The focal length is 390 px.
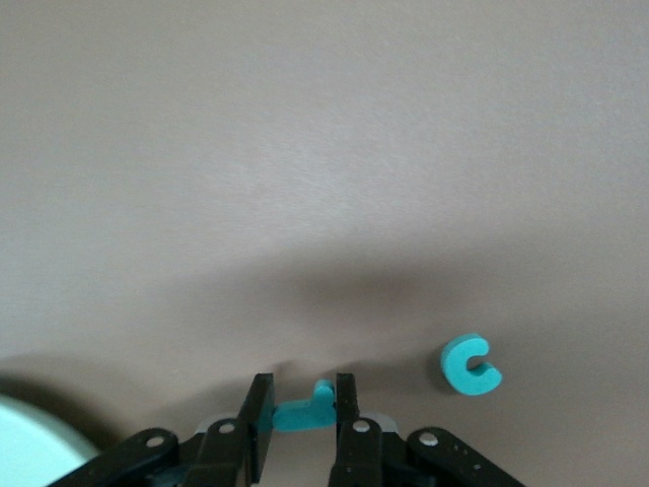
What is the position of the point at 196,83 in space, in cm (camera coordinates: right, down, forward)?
(-5.8, -7.3, 17.3)

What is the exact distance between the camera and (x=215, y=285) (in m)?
0.175

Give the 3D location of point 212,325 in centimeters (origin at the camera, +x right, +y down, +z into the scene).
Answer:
(-5.2, 3.5, 17.6)

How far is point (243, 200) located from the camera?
0.569 feet

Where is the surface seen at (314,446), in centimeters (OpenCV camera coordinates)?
(-0.6, 8.9, 17.6)

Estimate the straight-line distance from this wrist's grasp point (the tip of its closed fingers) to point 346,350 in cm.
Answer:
2.7

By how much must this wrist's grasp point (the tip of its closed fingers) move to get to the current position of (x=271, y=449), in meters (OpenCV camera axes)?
(-0.015, 0.029, 0.012)

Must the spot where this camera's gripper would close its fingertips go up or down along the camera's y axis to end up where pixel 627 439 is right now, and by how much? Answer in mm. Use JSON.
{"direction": "down", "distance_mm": 21}

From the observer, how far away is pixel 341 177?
0.171 metres

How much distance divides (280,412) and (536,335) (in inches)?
4.47

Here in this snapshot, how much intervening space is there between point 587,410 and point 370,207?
0.129m

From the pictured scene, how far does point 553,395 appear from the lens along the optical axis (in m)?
0.170

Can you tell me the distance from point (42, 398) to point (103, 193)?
9.9 cm

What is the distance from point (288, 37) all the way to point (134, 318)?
143mm

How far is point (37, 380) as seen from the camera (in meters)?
0.180

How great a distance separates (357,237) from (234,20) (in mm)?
109

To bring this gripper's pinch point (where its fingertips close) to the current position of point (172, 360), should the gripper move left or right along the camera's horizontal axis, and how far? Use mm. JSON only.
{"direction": "left", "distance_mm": 60}

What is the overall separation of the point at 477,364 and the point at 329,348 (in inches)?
2.56

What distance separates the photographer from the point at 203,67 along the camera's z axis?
0.172 m

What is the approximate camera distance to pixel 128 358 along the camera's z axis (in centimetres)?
17.8

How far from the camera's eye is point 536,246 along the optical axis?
0.552ft

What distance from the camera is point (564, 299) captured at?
0.168 metres
